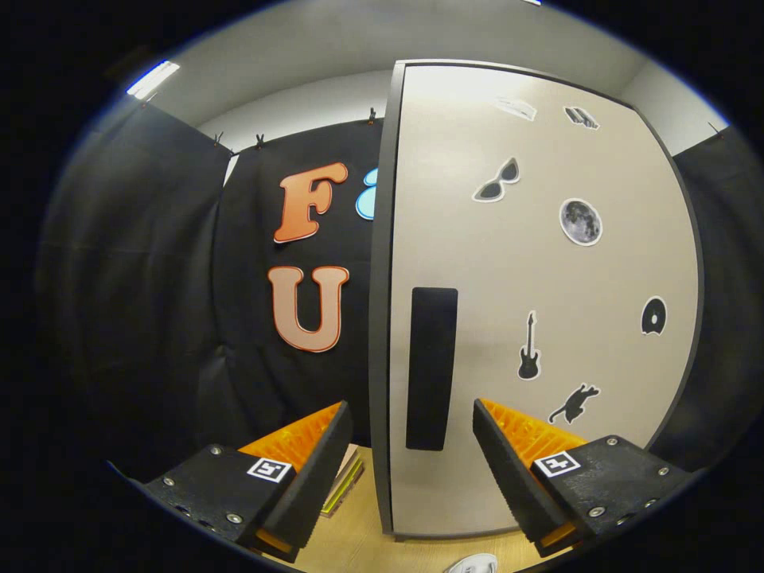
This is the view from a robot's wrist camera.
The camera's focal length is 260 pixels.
Input: Rotate this picture by 180°. Which side is the cat @ 574,403 on relative to the dark vertical handle @ 431,368, right or left?
Output: left
Input: If the cat @ 574,403 and the dark vertical handle @ 431,368 were packed in a box in reverse order from how the photo shows them, which side would the cat @ 574,403 be on, left or right?
Output: left
Input: Which side of the frame should the arm head for if it wants to touch the moon @ 580,221: right or left?
Output: right
